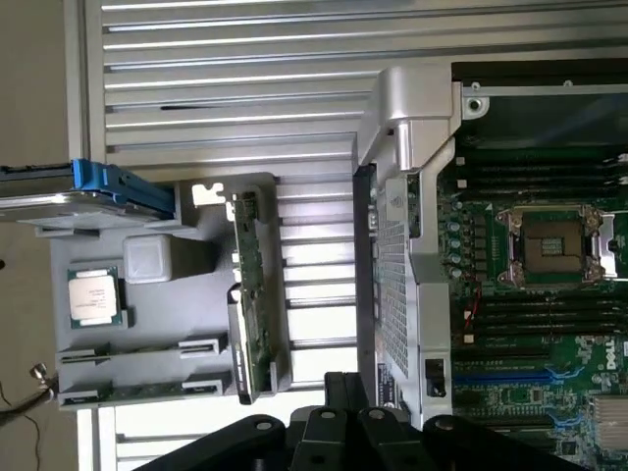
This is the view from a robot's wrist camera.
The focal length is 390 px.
Prompt: nearer the camera? the spot at pixel x=261, y=336 or the spot at pixel x=583, y=43
Response: The spot at pixel x=261, y=336.

Prompt: How far is the spot at pixel x=353, y=359 from the spot at pixel x=322, y=180? Answer in cm.
Response: Approx. 17.5 cm.

Prompt: Could you estimate how far the spot at pixel x=236, y=26 is from the camera? Answer in cm.
Response: Approx. 38.3 cm.

Prompt: I'd like the distance from the camera to the spot at pixel x=322, y=180. Answer in cm.
Response: Approx. 37.6 cm.

Prompt: From this vantage point, how far off is the spot at pixel x=353, y=359? Answer in cm.
Response: Approx. 36.9 cm.

Prompt: What depth would a depth sensor at the camera report for the spot at pixel x=95, y=227? Answer in cm.
Response: Approx. 33.1 cm.

